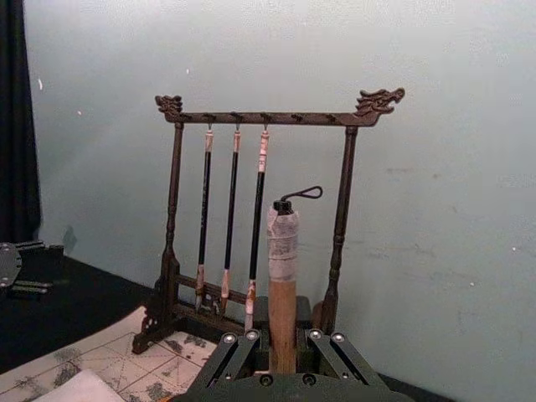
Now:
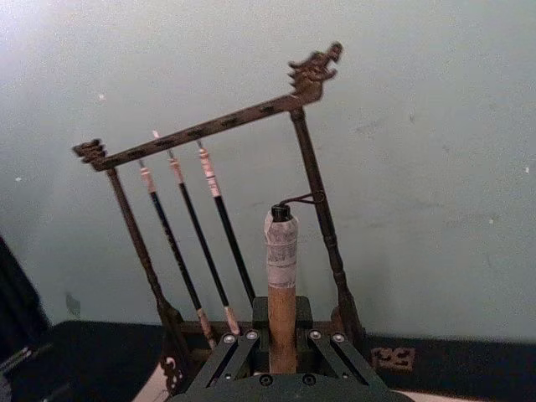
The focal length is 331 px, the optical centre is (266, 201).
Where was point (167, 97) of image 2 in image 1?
[242, 90]
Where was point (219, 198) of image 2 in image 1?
[262, 174]
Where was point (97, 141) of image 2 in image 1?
[179, 98]
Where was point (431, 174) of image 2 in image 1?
[435, 227]
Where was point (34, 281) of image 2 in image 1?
[45, 206]
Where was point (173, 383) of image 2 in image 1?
[148, 324]
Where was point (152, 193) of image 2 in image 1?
[207, 152]
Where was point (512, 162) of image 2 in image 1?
[504, 239]
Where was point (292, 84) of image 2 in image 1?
[357, 107]
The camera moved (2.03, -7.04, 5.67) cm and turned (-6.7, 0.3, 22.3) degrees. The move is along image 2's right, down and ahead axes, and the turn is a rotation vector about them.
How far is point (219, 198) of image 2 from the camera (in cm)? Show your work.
Same point in image 1: (262, 174)
Lens distortion: small
With the camera's turn undone = (262, 174) rotated by (6.7, -0.3, -22.3) degrees = (243, 139)
Disparity in y = 139 − 198 = -59 px
Pixels from centre = 139 − 201 = -62 px
Depth = (focal length × move down − pixels from centre × move ahead) ÷ disparity = (331 × (-7.04) − (-62) × 5.67) ÷ (-59) = (-2330.24 − (-351.54)) ÷ (-59) = -1978.7 ÷ (-59) = 33.5 cm
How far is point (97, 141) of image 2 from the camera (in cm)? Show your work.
Same point in image 1: (179, 98)
Lens distortion: small
With the camera's turn undone = (179, 98) rotated by (6.7, -0.3, -22.3) degrees = (132, 98)
Disparity in y = 98 − 141 = -43 px
Pixels from centre = 98 − 201 = -103 px
Depth = (focal length × move down − pixels from centre × move ahead) ÷ disparity = (331 × (-7.04) − (-103) × 5.67) ÷ (-43) = (-2330.24 − (-584.01)) ÷ (-43) = -1746.23 ÷ (-43) = 40.6 cm
